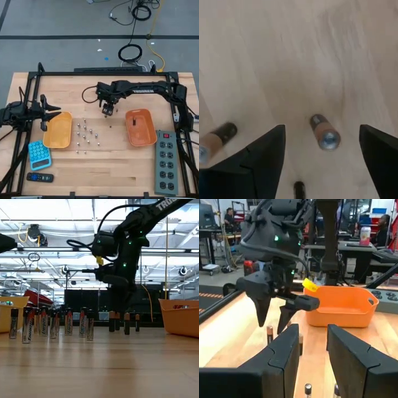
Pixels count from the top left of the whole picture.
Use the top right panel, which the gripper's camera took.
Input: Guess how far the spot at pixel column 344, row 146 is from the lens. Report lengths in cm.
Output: The distance between the lens and the spot at pixel column 344, row 146 is 14.6 centimetres.
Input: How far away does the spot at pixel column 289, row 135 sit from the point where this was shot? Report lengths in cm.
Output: Looking through the camera, the spot at pixel column 289, row 135 is about 14.4 centimetres away.
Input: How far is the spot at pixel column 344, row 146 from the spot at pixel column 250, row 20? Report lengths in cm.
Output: A string stretched from the spot at pixel column 344, row 146 to the spot at pixel column 250, row 20 would measure 12.3 centimetres.
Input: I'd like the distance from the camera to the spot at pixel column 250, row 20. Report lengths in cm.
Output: In this image, the depth of the spot at pixel column 250, row 20 is roughly 13.4 centimetres.
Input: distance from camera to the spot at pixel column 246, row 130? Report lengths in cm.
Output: From where the picture was taken, the spot at pixel column 246, row 130 is about 14.3 centimetres away.
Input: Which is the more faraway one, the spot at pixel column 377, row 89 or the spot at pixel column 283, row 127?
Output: Looking at the spot at pixel column 377, row 89 and the spot at pixel column 283, row 127, the one further back is the spot at pixel column 377, row 89.
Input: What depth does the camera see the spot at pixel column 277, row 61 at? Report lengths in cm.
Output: Measured from the camera, the spot at pixel column 277, row 61 is 13.8 centimetres away.
